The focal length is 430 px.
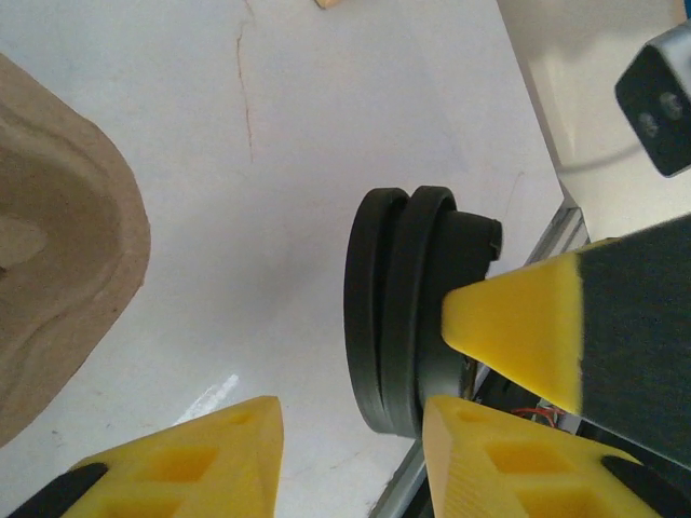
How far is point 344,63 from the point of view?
0.267m

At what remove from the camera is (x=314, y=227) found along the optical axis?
24.5 centimetres

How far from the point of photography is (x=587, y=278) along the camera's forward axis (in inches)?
3.58

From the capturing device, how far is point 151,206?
0.614ft

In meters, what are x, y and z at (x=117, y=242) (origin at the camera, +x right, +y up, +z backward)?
(-0.066, 0.005, -0.121)

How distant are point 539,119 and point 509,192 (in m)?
0.125

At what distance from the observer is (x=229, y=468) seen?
6.2 centimetres

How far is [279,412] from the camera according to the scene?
91 millimetres

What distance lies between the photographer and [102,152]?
4.66 inches

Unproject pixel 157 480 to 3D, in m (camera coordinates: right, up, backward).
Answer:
(-0.028, -0.033, -0.062)

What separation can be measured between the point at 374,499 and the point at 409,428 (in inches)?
6.57

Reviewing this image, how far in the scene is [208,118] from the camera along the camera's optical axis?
20.6 centimetres

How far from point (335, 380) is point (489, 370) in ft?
0.548

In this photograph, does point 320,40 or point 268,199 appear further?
point 320,40

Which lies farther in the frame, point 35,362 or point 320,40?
point 320,40

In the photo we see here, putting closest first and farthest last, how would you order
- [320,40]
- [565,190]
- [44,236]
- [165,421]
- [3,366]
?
[3,366] → [44,236] → [165,421] → [320,40] → [565,190]

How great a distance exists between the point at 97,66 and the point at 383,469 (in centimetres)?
26.9
